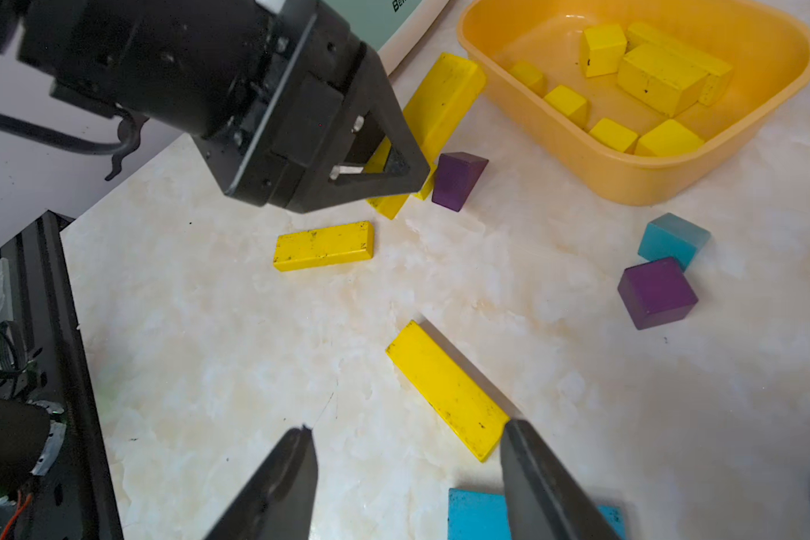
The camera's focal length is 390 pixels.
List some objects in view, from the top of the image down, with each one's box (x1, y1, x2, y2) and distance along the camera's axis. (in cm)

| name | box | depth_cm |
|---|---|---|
| yellow cube | [580, 24, 628, 78] | 34.3 |
| yellow cube | [617, 43, 708, 117] | 30.4 |
| yellow cube | [509, 60, 546, 97] | 35.3 |
| yellow cube | [544, 85, 589, 128] | 32.0 |
| yellow cube | [589, 118, 638, 153] | 29.7 |
| yellow cube | [635, 119, 705, 157] | 28.0 |
| purple cube | [432, 152, 488, 212] | 32.9 |
| blue cube | [638, 213, 711, 270] | 23.9 |
| purple cube | [618, 257, 698, 330] | 23.3 |

